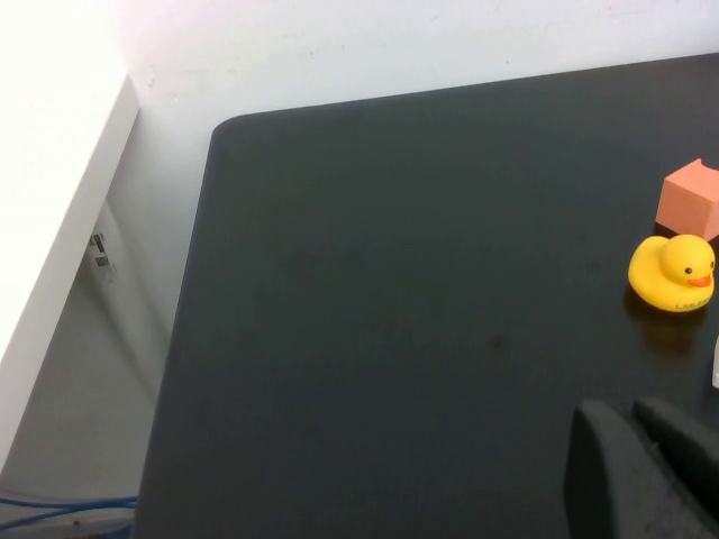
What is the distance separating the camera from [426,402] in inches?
14.88

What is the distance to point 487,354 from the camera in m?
0.40

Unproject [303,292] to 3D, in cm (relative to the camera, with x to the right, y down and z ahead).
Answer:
(-3.9, 1.1, 45.8)

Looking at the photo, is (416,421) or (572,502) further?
(416,421)

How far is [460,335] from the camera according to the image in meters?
0.41

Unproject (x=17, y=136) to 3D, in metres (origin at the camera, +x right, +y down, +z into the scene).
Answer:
(-0.289, -0.117, 0.578)

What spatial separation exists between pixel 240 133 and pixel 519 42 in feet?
0.91

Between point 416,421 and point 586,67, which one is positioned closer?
point 416,421

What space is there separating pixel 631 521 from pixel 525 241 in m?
0.41

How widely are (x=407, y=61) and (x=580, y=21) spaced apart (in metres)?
0.16

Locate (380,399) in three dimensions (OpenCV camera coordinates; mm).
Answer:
(10, 69, 382)

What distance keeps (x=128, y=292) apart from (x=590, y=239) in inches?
17.95

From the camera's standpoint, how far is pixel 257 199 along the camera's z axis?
551 millimetres

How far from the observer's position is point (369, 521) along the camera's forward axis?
1.072 feet

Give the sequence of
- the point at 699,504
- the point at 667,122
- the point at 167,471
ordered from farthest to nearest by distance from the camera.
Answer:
the point at 667,122 → the point at 167,471 → the point at 699,504

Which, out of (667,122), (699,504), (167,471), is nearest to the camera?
(699,504)

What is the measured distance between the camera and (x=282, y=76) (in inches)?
25.66

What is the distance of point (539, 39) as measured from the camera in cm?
65.2

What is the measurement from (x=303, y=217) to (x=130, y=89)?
0.801ft

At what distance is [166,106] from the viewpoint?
0.66 m

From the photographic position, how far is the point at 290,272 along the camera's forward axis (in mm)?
476

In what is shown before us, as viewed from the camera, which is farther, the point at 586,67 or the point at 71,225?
the point at 586,67

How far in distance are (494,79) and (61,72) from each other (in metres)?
0.41
